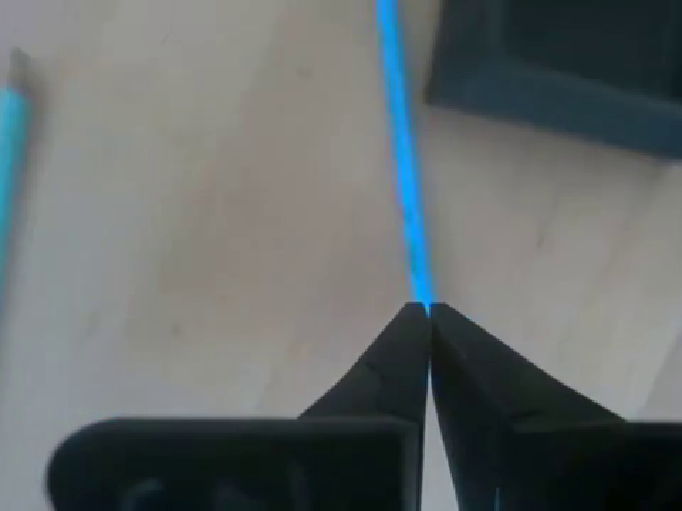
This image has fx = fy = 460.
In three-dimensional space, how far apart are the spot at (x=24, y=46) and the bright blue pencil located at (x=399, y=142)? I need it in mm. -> 116
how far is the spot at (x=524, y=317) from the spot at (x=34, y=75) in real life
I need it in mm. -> 177
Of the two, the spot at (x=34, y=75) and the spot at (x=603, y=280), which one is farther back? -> spot at (x=603, y=280)
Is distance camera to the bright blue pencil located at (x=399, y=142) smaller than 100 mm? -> no
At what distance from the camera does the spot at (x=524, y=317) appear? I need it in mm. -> 165
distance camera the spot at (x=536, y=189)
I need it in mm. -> 161
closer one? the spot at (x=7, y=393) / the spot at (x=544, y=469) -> spot at (x=544, y=469)
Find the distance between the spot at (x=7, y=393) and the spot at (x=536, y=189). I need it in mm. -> 186
